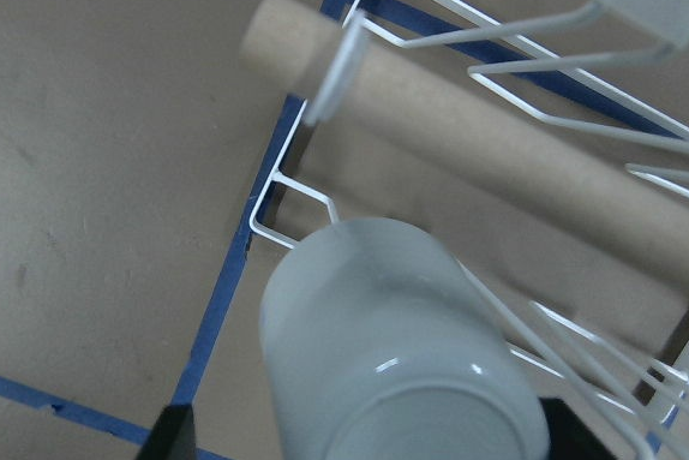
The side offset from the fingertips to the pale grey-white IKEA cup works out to 0.5 cm to the right.
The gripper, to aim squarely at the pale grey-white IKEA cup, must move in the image up.
